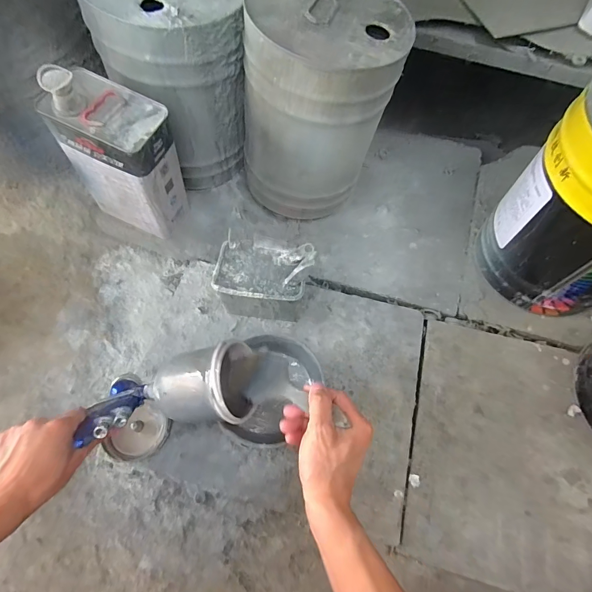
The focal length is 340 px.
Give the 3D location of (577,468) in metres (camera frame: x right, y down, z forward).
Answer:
(0.454, 0.277, 0.551)

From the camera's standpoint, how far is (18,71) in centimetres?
59.7

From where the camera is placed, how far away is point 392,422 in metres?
0.59

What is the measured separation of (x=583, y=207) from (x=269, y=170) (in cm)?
50.1

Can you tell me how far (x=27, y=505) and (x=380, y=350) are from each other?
0.54 m

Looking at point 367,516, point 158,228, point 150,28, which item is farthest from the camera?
point 158,228

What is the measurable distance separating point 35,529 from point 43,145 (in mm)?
730

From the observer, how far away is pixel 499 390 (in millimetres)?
608

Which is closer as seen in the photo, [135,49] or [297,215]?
[135,49]

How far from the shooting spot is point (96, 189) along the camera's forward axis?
0.65m

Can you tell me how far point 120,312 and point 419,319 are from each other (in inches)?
24.65

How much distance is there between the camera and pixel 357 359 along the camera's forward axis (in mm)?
634

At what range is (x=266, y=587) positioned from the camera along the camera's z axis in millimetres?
533

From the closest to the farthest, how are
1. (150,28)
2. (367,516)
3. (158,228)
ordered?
(150,28) → (367,516) → (158,228)

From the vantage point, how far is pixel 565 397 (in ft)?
1.97

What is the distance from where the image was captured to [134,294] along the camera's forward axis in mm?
759

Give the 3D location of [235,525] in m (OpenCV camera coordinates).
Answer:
(-0.102, 0.384, 0.572)

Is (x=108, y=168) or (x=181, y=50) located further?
(x=108, y=168)

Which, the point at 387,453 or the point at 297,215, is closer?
the point at 387,453

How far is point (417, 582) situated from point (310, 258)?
1.780 feet

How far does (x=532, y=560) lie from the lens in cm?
50.1

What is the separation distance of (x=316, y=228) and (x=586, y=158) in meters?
0.47

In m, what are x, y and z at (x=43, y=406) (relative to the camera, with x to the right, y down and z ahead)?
(-0.479, 0.209, 0.649)
